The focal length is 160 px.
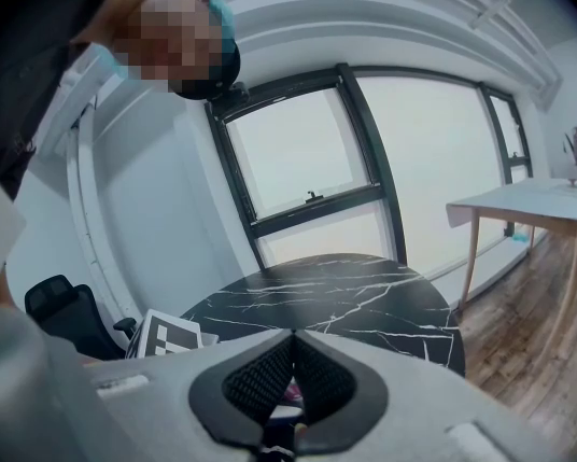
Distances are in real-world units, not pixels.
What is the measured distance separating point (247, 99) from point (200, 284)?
1136mm

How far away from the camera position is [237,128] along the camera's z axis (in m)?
0.973

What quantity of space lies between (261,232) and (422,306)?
2.939 feet

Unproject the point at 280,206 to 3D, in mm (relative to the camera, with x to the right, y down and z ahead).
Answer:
(-53, -161, 1055)

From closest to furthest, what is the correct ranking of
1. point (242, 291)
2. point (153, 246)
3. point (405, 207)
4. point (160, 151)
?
point (242, 291), point (160, 151), point (153, 246), point (405, 207)

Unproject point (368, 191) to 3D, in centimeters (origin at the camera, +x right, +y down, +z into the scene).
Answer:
(50.1, -25.8, 95.4)

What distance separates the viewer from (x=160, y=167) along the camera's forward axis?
68.9 centimetres

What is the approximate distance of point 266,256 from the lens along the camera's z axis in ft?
3.466

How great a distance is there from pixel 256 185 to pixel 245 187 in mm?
72

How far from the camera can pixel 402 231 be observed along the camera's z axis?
3.071ft

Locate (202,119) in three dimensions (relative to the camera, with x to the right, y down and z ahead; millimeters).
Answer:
(-502, -667, 813)

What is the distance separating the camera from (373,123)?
33.59 inches

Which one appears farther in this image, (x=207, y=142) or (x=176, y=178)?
(x=207, y=142)

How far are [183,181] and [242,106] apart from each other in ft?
2.048

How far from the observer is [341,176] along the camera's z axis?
1019 millimetres

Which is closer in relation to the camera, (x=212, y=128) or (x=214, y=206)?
(x=214, y=206)

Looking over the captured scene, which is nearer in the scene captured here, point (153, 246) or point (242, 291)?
point (242, 291)

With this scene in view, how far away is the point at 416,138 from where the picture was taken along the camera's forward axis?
931mm

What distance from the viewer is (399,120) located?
0.921 metres

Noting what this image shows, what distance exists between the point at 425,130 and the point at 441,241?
884 mm

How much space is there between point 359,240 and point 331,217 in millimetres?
259

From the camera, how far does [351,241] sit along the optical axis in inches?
41.38

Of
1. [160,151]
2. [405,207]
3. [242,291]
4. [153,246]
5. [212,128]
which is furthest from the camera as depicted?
[405,207]
